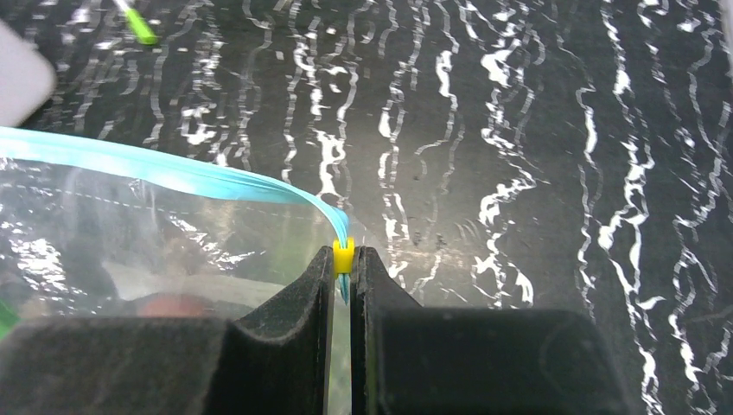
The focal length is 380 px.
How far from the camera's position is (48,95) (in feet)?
1.189

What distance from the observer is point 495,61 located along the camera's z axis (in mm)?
376

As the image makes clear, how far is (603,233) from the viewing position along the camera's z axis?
1.093 feet

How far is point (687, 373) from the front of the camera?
1.000 feet

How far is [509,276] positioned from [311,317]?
0.918 feet

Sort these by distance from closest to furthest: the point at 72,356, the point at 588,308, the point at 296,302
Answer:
1. the point at 72,356
2. the point at 296,302
3. the point at 588,308

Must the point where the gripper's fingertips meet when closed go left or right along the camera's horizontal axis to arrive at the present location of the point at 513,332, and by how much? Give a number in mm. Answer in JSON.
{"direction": "right", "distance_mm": 21}

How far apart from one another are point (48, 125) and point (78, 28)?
11.3cm

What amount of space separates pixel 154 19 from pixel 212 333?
46.6 cm

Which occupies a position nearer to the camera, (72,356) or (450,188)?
(72,356)

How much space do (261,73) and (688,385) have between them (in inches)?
18.44

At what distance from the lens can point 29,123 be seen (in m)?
0.363

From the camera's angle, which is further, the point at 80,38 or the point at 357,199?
the point at 80,38

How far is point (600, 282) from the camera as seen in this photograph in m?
0.323

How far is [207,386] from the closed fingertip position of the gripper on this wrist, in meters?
0.115

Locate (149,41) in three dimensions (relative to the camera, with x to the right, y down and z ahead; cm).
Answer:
(-22.4, -17.5, 38.1)

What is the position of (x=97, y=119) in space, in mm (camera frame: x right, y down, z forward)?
(-265, -90, 365)

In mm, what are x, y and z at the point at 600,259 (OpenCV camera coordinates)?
(206, 43, 328)

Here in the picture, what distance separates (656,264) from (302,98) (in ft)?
1.172

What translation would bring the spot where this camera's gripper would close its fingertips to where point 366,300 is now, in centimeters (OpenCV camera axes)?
(0.8, 0.5, -5.6)

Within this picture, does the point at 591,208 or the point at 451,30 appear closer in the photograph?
the point at 591,208

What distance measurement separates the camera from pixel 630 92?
0.367 meters

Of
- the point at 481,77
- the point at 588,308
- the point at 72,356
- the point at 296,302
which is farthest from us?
the point at 481,77

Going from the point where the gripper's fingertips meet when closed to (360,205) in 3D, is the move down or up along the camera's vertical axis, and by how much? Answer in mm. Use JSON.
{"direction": "up", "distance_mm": 23}

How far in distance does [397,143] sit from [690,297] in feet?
0.946

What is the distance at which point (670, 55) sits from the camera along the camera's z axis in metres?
0.376

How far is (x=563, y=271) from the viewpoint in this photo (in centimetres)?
32.5
